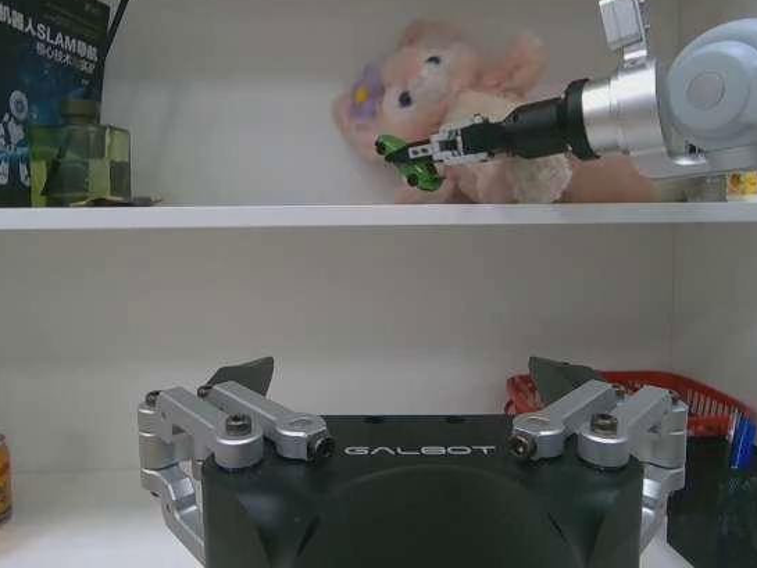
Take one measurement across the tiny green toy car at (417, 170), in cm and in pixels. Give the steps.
Physical size ≈ 7.8 cm
Edge pixels: (382, 135), (436, 189)
Size in the image = √((436 - 382)² + (189 - 135)²) = 76 px
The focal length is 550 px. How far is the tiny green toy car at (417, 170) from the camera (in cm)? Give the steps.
Depth = focal length · physical size / size in the image = 550 · 7.8 / 76 = 56.4 cm
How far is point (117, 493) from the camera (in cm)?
66.4
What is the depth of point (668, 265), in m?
0.758
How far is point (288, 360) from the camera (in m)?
0.730
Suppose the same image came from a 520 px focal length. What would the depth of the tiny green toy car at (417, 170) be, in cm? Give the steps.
Depth = focal length · physical size / size in the image = 520 · 7.8 / 76 = 53.4 cm
